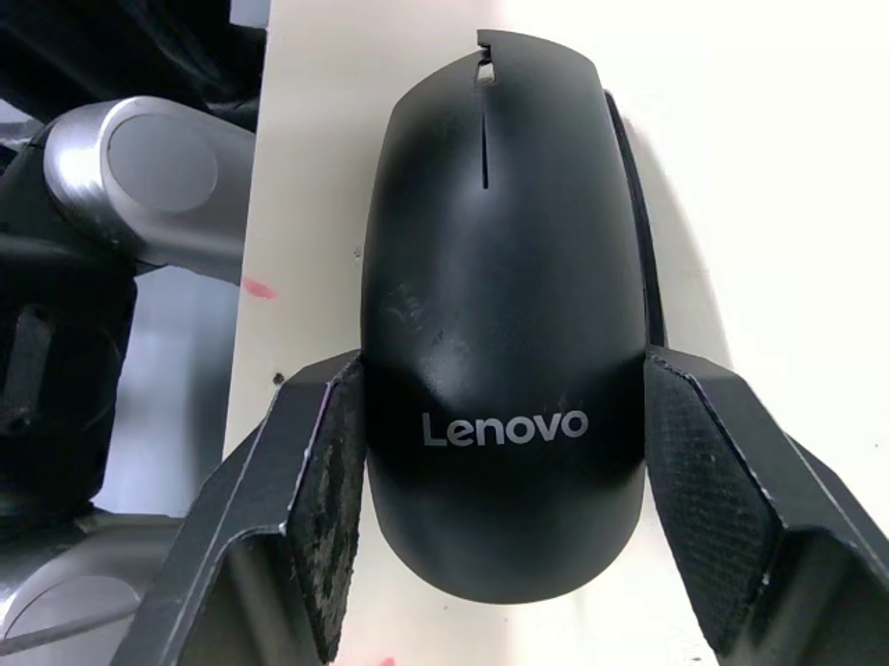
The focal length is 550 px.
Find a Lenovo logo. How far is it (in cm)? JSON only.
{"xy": [464, 433], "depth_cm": 8.5}
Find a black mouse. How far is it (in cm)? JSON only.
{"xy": [504, 297], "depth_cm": 8.8}
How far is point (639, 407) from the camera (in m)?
0.091
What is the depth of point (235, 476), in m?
0.061
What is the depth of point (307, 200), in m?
0.154
